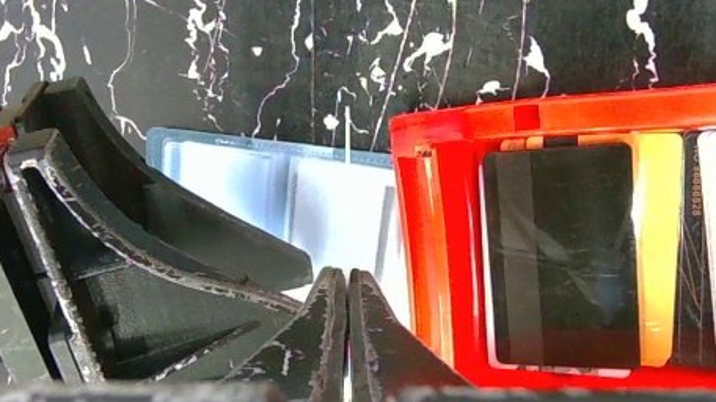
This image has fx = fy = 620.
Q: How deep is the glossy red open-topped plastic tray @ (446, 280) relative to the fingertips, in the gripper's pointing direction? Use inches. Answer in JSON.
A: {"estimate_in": 1.7}
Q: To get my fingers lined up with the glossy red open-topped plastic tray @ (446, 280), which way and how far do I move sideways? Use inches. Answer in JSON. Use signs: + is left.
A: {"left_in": -1.4}
